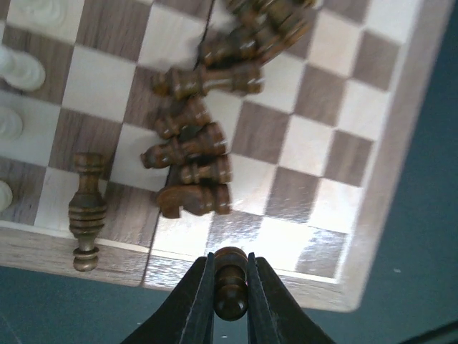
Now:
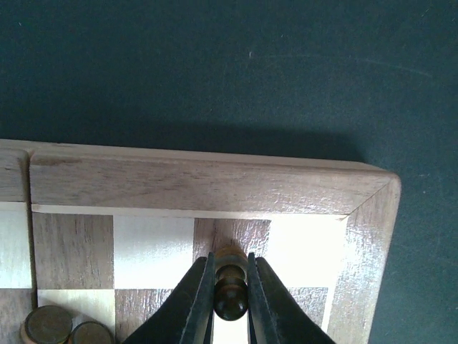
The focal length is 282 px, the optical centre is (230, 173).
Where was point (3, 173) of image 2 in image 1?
out of view
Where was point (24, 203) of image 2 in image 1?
out of view
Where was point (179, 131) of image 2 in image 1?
out of view
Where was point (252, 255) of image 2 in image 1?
on the gripper
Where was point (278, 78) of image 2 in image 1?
out of view
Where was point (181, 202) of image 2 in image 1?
out of view
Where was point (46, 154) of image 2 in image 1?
out of view
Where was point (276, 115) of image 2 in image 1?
out of view
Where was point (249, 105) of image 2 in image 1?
out of view
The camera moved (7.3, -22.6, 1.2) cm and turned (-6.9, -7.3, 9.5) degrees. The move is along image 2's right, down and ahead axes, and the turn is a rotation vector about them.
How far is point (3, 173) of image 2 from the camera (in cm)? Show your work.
Same point in image 1: out of view, so can't triangulate
Depth by eye ≈ 9.5 cm
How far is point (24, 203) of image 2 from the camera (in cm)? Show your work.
Same point in image 1: out of view, so can't triangulate
Depth by eye ≈ 9.8 cm
